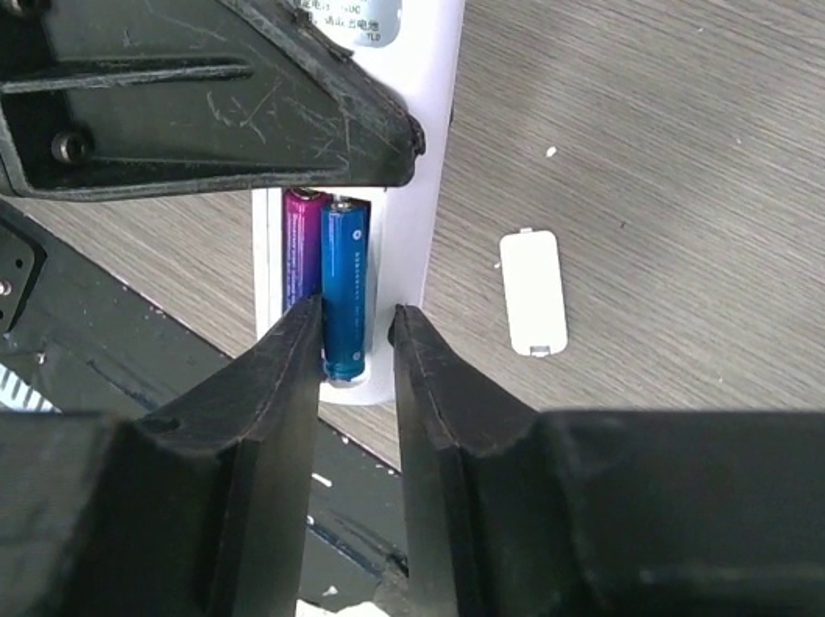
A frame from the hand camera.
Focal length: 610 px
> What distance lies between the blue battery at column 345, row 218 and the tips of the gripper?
2.9cm
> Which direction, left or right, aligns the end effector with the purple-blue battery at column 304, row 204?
Left
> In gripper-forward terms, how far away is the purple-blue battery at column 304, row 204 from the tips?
1.2cm
